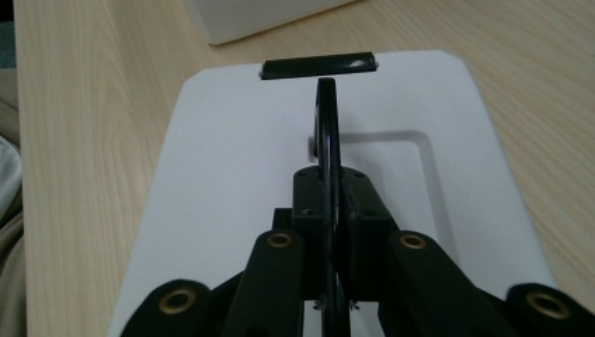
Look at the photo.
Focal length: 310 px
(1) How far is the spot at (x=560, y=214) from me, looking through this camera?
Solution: Around 0.166 m.
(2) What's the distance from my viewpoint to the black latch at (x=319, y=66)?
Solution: Roughly 0.182 m.
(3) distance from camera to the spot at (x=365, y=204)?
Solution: Roughly 0.080 m.
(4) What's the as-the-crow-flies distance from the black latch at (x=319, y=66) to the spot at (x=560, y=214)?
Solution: Approximately 0.157 m.
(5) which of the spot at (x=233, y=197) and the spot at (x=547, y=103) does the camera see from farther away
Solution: The spot at (x=547, y=103) is further.
